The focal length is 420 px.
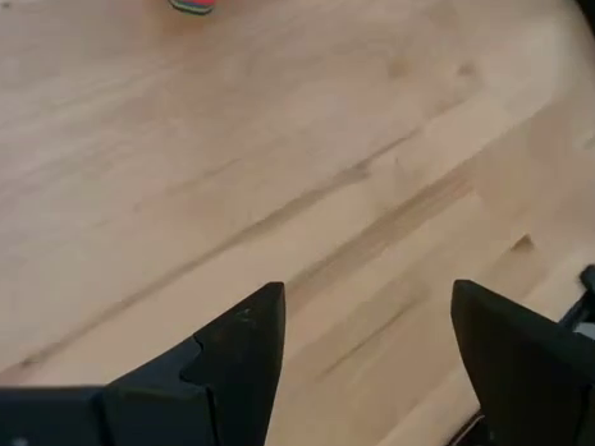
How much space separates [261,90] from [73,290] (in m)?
0.184

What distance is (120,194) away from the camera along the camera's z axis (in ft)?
0.880

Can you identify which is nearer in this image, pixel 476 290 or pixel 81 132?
pixel 476 290

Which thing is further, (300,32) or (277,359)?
(300,32)

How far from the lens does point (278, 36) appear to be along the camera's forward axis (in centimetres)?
32.3

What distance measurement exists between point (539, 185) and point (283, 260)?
283 mm

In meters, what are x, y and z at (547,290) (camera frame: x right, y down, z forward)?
(0.245, 0.067, 0.386)

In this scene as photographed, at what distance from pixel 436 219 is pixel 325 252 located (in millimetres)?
110

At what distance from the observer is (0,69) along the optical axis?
25.6 centimetres

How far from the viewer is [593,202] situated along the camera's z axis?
429 millimetres

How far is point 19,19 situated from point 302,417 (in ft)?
1.019

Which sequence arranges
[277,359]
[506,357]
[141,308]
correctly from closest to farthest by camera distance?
1. [506,357]
2. [277,359]
3. [141,308]

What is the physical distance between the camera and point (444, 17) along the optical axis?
38.7 centimetres

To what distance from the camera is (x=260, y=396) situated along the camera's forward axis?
0.270 ft

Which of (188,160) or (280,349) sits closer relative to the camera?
(280,349)

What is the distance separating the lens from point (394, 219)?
13.23 inches

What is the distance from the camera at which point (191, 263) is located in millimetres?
277

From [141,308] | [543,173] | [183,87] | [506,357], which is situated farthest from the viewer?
[543,173]

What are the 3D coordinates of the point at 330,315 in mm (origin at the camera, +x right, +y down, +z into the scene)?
(25, 68, 305)

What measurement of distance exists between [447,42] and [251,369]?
0.396 metres

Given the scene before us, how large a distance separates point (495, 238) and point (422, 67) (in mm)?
171

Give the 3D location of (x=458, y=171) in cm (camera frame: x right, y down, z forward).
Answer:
(14.7, -4.6, 36.7)

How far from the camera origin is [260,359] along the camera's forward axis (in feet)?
0.265
